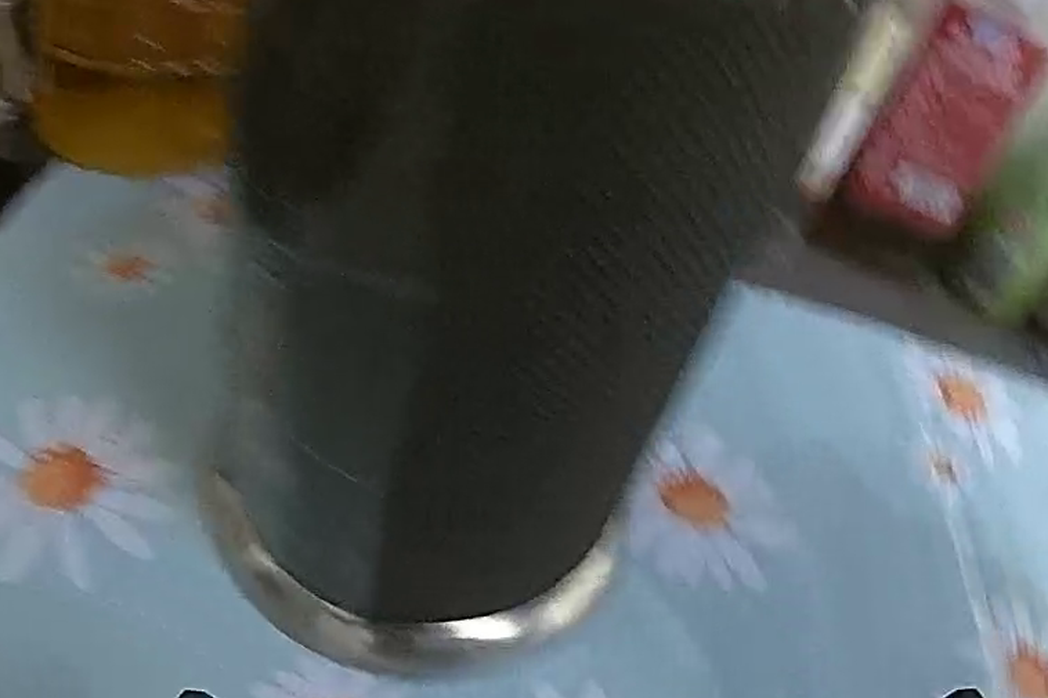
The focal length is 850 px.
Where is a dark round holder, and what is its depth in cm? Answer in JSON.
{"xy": [512, 169], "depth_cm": 10.6}
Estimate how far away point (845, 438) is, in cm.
30.3
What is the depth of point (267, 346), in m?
0.145
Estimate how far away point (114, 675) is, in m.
0.172
